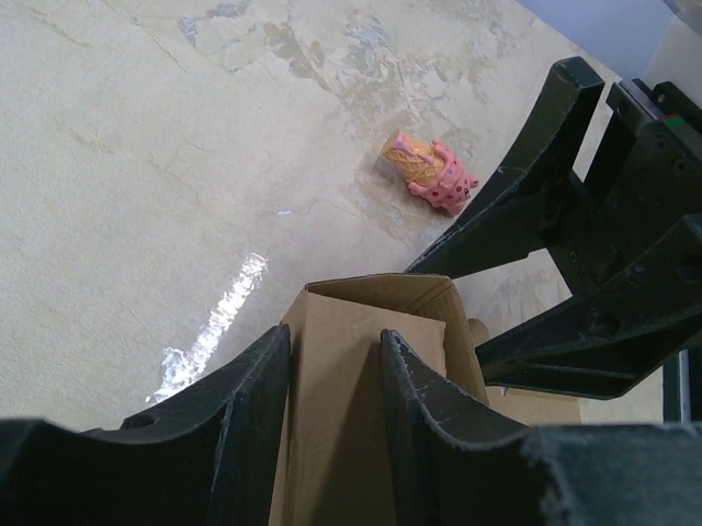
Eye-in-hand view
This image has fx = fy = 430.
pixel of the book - Not visible.
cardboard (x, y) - [422, 299]
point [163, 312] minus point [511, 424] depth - 0.15 m.
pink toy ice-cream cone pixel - [427, 171]
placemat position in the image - No placemat visible.
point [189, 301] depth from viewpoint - 0.23 m.
